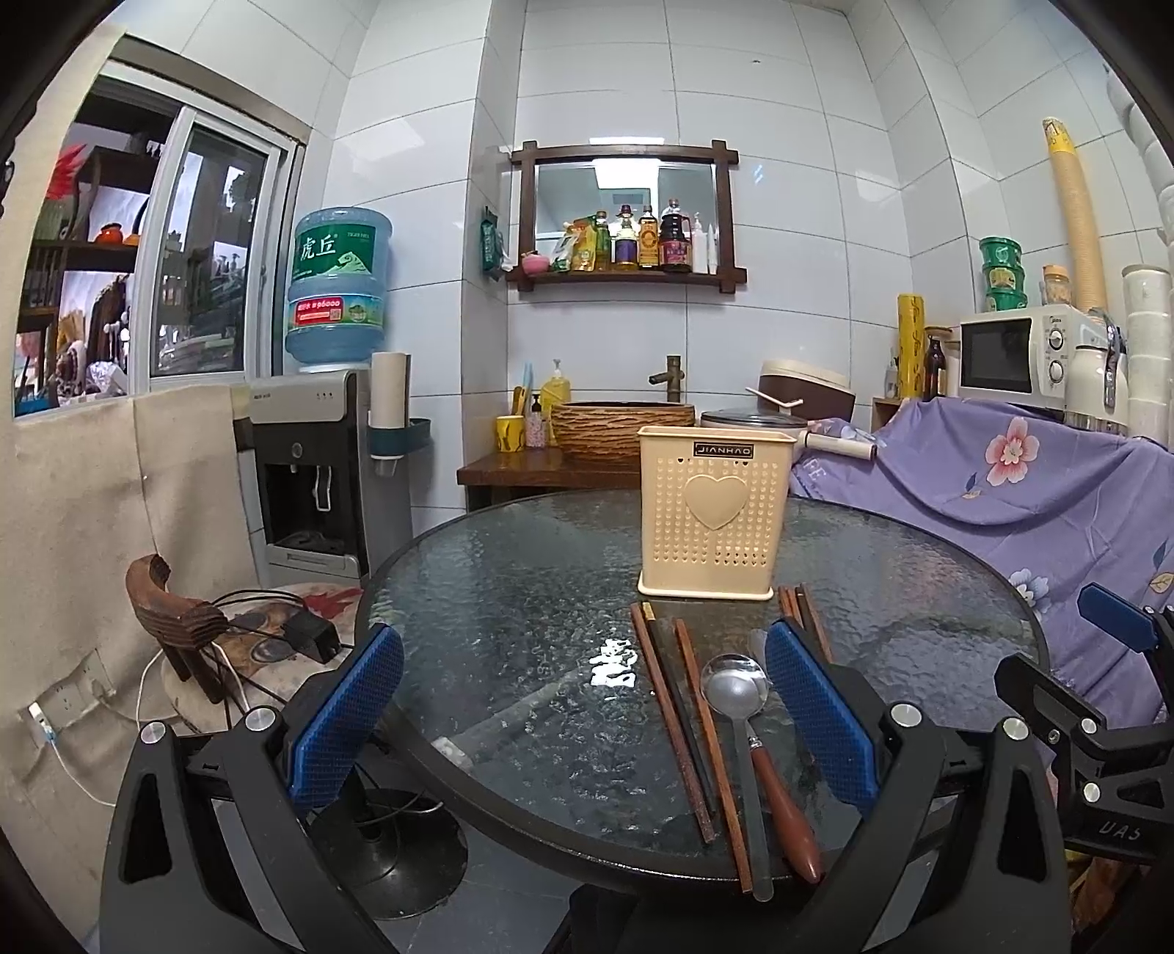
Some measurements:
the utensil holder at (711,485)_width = 13.2 cm.
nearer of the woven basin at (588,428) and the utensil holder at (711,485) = The utensil holder.
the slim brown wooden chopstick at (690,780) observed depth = 20.2 cm.
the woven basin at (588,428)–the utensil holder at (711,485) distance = 70.7 cm.
